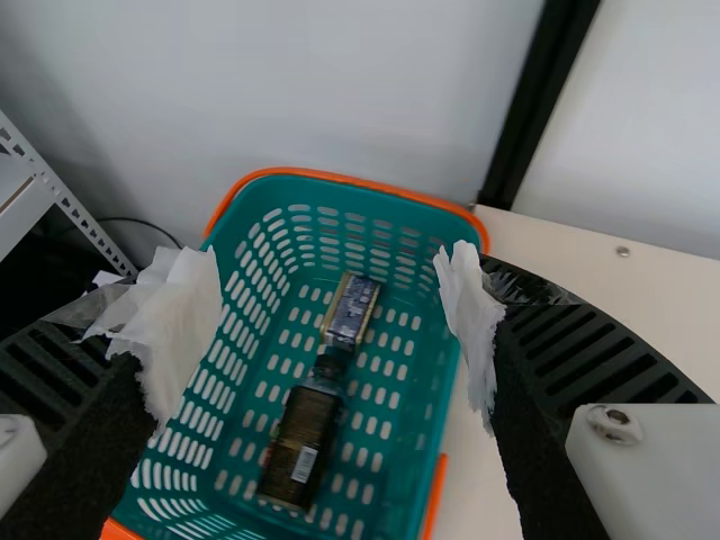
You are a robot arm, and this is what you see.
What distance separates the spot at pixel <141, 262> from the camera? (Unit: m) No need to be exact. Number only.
1.23

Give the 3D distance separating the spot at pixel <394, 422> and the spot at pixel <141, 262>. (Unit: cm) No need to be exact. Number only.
98

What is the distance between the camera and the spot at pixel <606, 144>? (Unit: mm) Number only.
471

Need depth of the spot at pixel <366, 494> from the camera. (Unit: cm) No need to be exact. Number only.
49

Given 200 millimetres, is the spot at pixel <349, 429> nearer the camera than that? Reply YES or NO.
NO.

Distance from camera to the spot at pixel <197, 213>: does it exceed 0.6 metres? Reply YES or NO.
YES.

